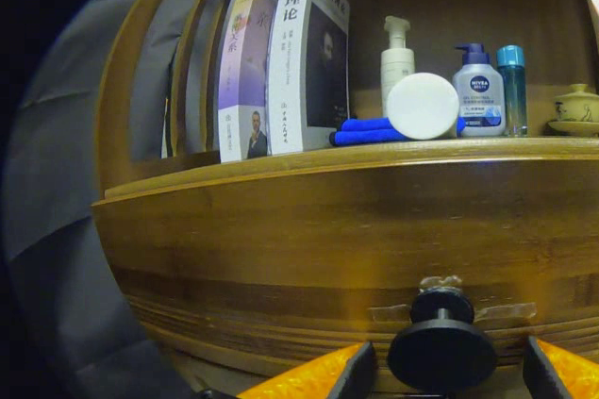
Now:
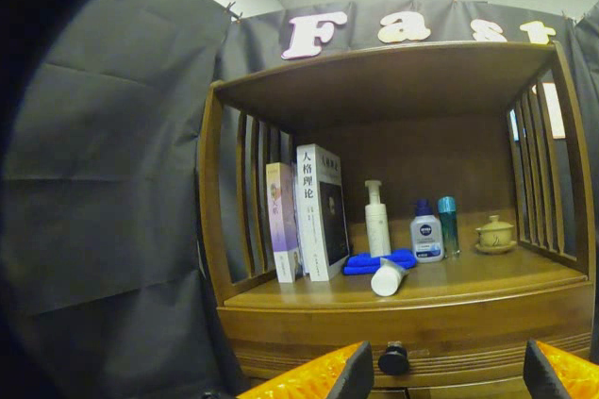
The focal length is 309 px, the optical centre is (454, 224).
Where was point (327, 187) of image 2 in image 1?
[324, 19]
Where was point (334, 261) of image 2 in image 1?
[318, 125]
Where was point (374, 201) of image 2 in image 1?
[396, 45]
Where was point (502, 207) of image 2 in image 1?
[584, 84]
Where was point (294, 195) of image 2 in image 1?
[269, 33]
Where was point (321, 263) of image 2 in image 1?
[293, 121]
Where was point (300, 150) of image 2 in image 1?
out of view
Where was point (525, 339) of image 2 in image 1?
out of view
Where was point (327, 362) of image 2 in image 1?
on the gripper
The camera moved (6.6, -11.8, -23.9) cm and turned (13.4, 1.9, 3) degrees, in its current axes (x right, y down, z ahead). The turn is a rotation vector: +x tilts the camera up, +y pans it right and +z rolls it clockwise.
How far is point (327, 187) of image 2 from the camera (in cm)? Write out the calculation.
Same point in image 1: (324, 19)
Lens distortion: too large to triangulate
Depth ≈ 55.1 cm
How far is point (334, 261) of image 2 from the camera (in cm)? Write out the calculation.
Same point in image 1: (318, 125)
Lens distortion: too large to triangulate
Depth ≈ 53.4 cm
